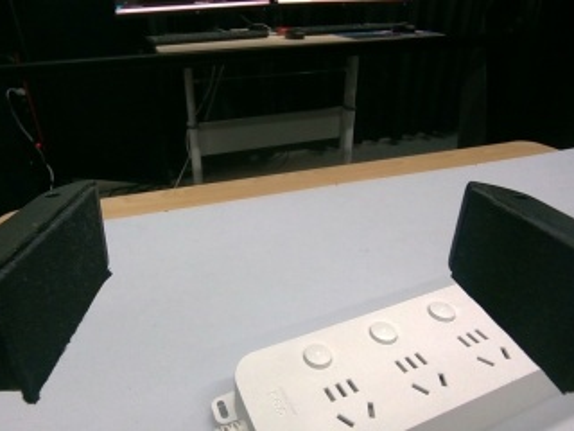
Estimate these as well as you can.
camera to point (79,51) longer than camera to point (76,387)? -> Yep
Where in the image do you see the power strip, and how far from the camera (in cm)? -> (397,369), 21 centimeters
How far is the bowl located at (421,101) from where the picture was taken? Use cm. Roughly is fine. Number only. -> Not found
